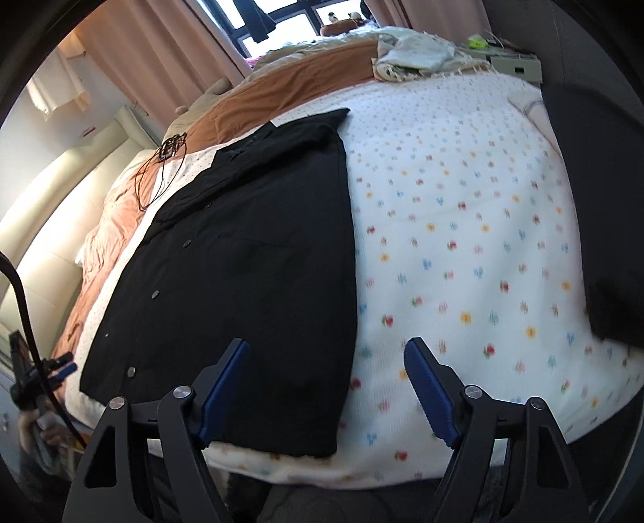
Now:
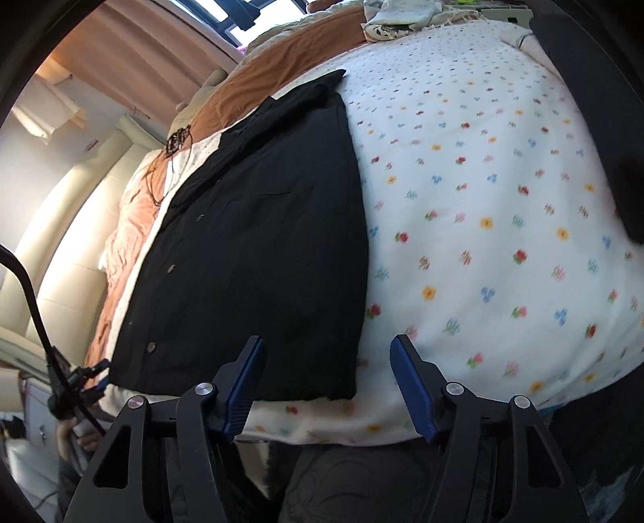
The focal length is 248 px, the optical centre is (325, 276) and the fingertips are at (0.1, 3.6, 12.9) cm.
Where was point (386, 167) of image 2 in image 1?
[380, 241]
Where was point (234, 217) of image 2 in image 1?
[225, 258]
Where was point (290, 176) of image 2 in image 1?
[286, 226]
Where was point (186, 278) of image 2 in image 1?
[170, 310]
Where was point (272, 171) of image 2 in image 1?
[267, 217]
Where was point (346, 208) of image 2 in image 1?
[339, 284]
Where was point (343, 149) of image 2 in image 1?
[340, 209]
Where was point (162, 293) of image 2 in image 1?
[144, 317]
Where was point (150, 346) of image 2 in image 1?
[130, 371]
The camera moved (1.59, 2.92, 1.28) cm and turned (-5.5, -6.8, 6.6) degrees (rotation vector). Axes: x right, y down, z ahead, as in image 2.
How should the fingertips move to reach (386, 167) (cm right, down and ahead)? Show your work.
Same point in image 1: (380, 241)
Lens distortion: too large to triangulate
Estimated depth ≈ 16.9 cm
Right of the camera ≈ 4.6 cm
Down from the camera ≈ -8.2 cm
Offset = (right, down, depth) - fingertips = (4.6, -8.2, 16.9) - (0.1, 3.6, 12.9) = (4.5, -11.8, 4.0) cm
Is that point where the fingertips would close? no
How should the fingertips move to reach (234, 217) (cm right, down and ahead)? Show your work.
Same point in image 1: (225, 258)
Lens distortion: too large to triangulate
Estimated depth ≈ 24.5 cm
Right of the camera ≈ -9.6 cm
Down from the camera ≈ -6.3 cm
Offset = (right, down, depth) - fingertips = (-9.6, -6.3, 24.5) - (0.1, 3.6, 12.9) = (-9.7, -9.9, 11.6) cm
Is that point where the fingertips would close? no
